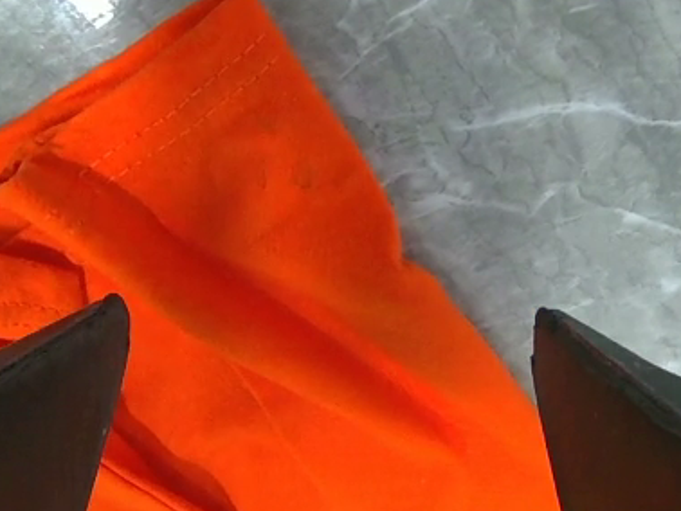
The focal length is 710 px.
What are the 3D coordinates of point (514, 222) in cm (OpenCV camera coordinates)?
(5.1, -1.0, 20.5)

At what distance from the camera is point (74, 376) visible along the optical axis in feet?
0.406

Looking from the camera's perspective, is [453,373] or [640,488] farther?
[453,373]

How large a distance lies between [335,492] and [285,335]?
76 mm

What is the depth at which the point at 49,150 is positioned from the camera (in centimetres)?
16.0

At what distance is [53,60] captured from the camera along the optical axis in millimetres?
169

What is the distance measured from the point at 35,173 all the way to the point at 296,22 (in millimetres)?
70

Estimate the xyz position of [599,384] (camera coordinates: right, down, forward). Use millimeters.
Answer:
(40, 20, 108)

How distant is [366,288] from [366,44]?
0.066 meters

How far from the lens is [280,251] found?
184 mm

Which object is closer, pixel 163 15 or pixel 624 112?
pixel 163 15

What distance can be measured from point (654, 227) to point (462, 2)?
3.67 inches

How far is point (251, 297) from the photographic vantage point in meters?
0.189

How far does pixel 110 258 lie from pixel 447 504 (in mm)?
153

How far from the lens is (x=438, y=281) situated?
0.698ft

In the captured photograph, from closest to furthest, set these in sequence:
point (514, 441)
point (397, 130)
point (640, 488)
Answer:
point (640, 488) < point (397, 130) < point (514, 441)

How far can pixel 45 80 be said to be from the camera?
0.172 metres

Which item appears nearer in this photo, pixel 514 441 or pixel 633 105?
pixel 633 105

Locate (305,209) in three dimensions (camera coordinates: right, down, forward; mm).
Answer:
(-9, -12, 181)

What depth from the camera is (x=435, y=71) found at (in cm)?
17.9

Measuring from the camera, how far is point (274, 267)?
0.612ft

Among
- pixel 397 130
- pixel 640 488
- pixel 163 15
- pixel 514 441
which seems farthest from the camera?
pixel 514 441

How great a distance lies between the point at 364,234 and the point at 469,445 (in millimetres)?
93
